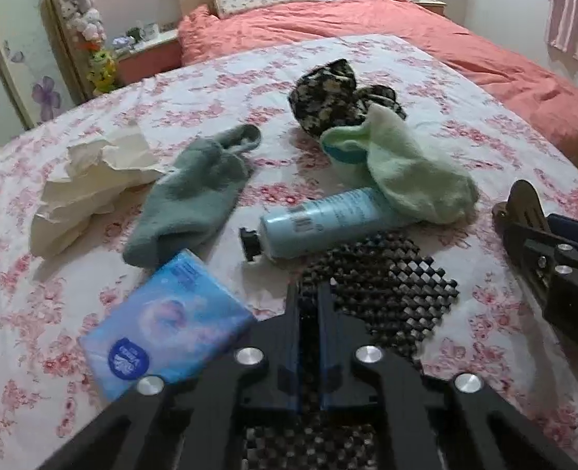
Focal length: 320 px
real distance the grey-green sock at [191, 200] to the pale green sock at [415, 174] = 0.119 m
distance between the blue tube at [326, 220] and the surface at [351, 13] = 1.759 m
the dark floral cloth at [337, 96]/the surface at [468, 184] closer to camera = the surface at [468, 184]
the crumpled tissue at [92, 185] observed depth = 0.176 m
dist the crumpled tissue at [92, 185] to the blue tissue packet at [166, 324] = 0.115 m
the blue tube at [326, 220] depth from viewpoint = 0.150 m
